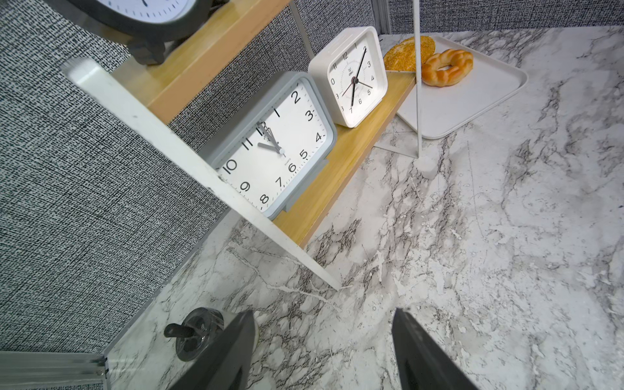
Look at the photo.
Guess how far the white square clock at (347, 69) is from the lens.
25.9 centimetres
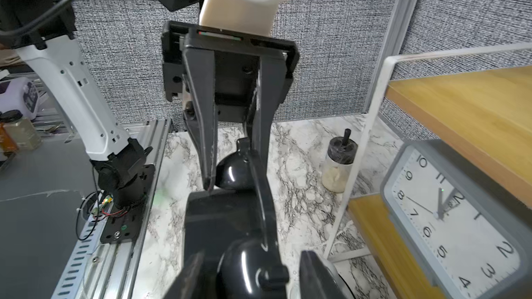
Guess how far the small white clock at (477, 244) is from the lens.
21.8 centimetres
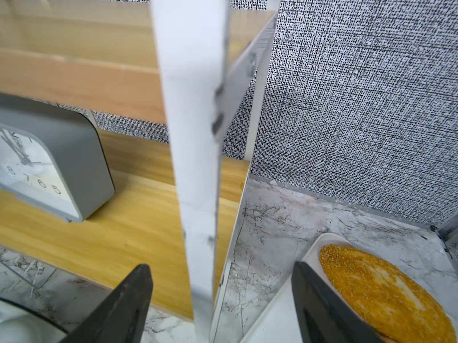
Guess how far the white tray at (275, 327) is from the lens.
27.7 centimetres
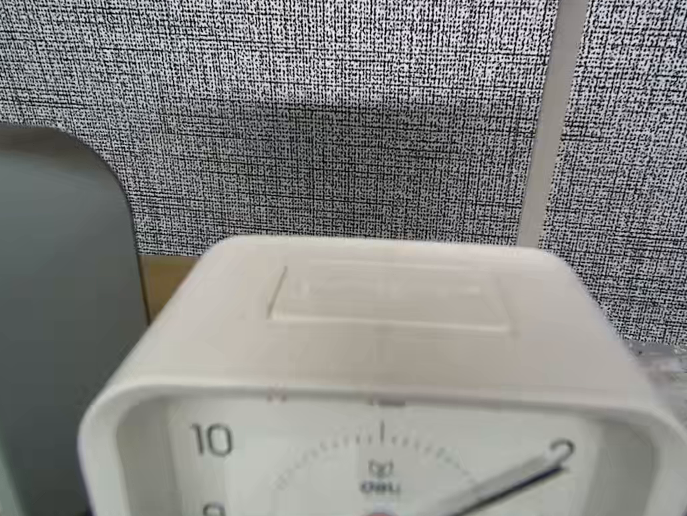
Guess how far the dial at (361, 513) is from the lens.
6.9 centimetres
